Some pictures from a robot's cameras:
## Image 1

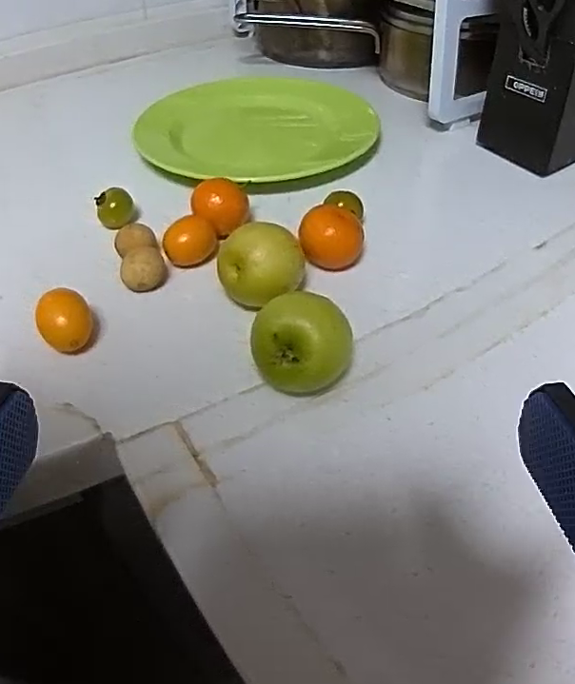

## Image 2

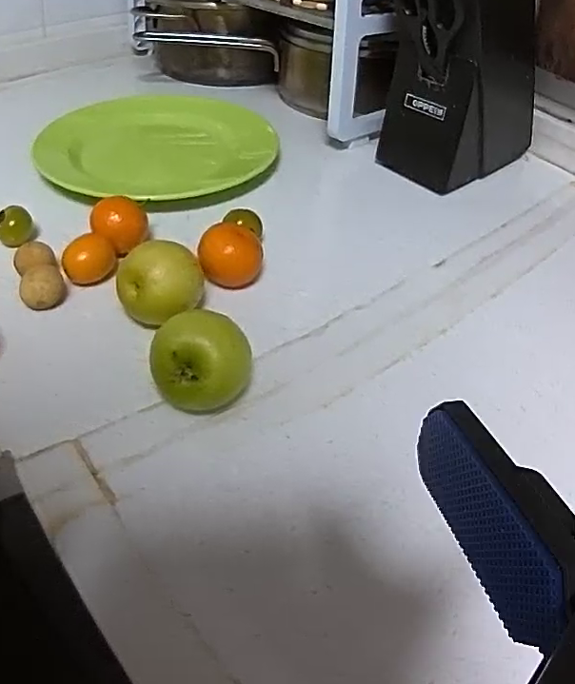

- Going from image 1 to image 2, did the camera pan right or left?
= right
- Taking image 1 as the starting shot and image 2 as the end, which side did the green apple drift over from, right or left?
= right
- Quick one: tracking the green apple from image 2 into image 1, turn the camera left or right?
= right
